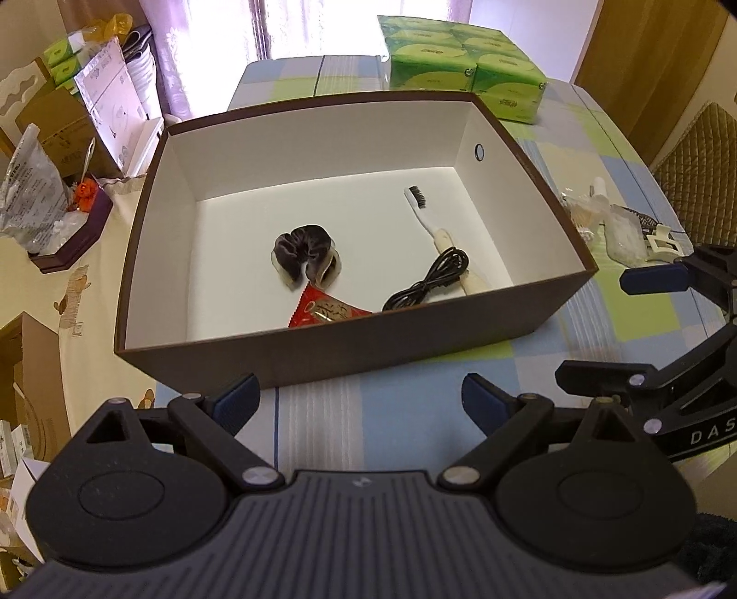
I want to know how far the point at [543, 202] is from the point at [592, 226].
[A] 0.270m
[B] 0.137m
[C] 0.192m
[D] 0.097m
C
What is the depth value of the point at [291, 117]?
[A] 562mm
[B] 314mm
B
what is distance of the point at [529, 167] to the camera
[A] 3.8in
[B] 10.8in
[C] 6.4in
B
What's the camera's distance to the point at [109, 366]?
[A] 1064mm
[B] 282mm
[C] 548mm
C
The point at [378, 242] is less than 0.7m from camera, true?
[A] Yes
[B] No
A
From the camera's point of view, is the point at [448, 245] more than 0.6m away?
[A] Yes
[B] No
B
